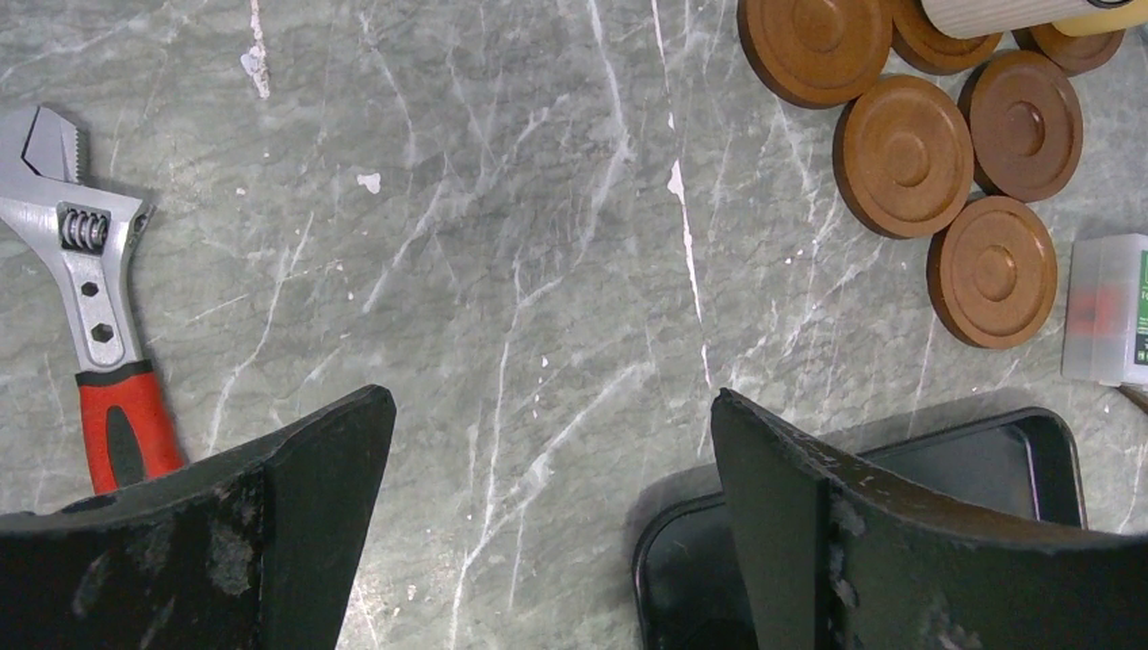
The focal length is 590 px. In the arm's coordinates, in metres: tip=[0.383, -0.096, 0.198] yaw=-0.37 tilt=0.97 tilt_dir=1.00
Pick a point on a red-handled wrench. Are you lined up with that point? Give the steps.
Red-handled wrench: at (95, 312)
Where the gripper would land if lowered vertically: (471, 378)
Offset right in the picture ≈ -0.177 m
Offset up in the picture ≈ 0.030 m
Picture right, in the arm's axes = (cos(yaw), sin(yaw)) = (cos(-0.37), sin(-0.37)) = (0.932, -0.362)
Picture up, in the arm's axes = (-sin(yaw), cos(yaw)) = (0.362, 0.932)
Move = offset right · picture right + offset up · picture up = -0.177 · (0.932, -0.362) + 0.030 · (0.362, 0.932) = (-0.154, 0.092) m
Target = tip + move = (0.383, -0.096) + (-0.154, 0.092) = (0.229, -0.004) m
Length of the move = √((-0.154)² + 0.092²) = 0.179 m
Lined up (within 0.02 m)? 0.179 ≥ 0.02, so no
